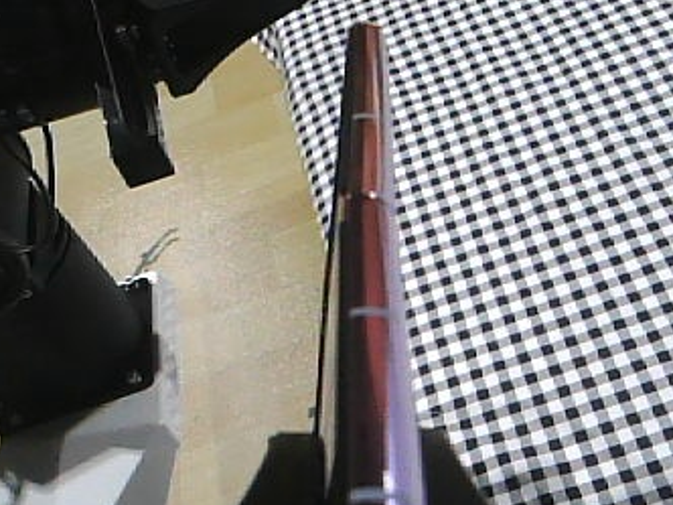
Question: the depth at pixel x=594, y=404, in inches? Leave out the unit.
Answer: 30.1

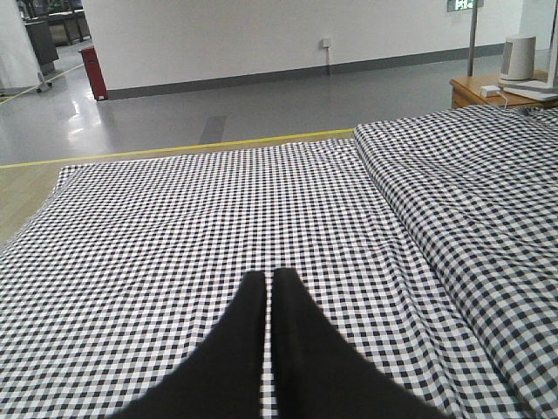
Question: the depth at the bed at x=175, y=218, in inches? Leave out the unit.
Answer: 43.9

